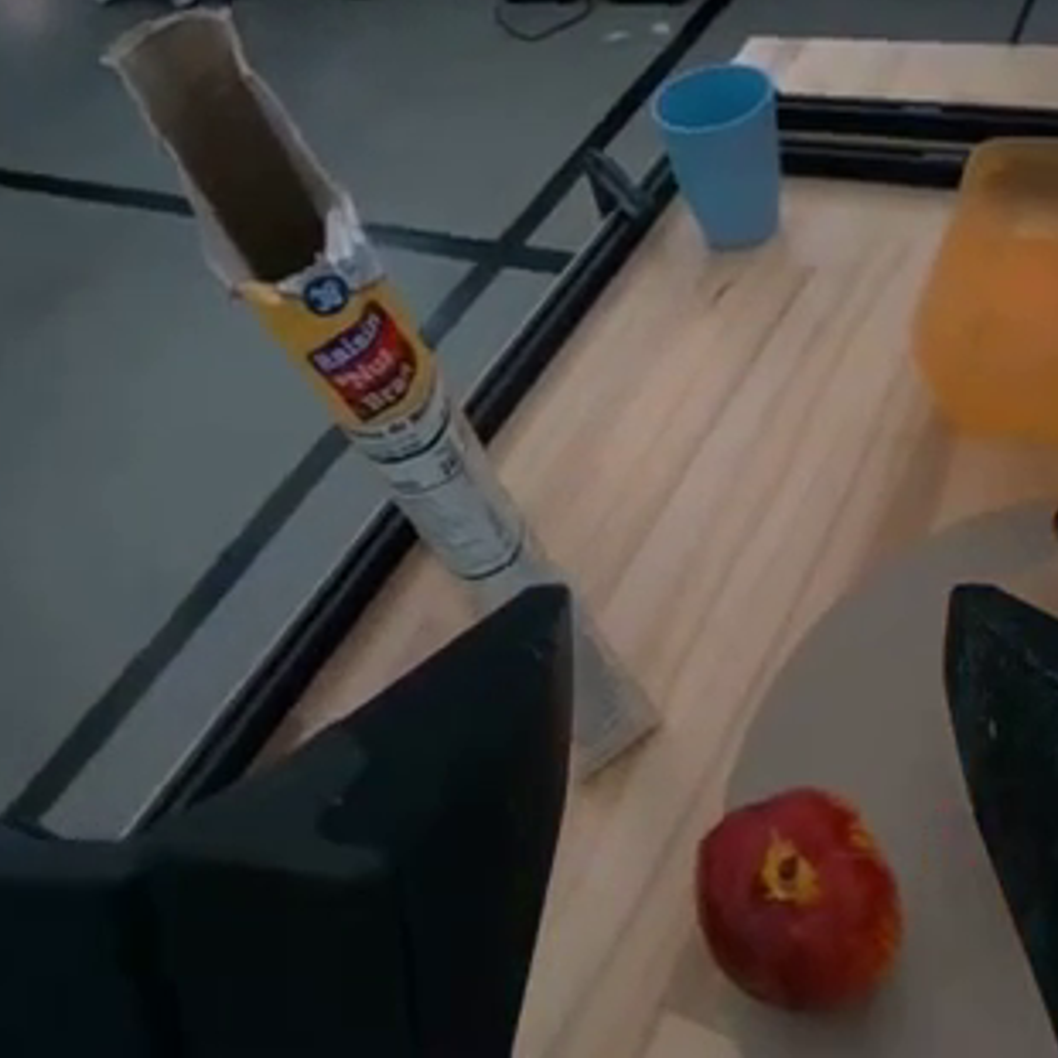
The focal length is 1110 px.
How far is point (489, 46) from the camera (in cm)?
330.9
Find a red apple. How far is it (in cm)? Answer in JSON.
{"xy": [800, 916], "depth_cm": 37.1}
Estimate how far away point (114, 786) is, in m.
1.662
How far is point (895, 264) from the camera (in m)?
0.723
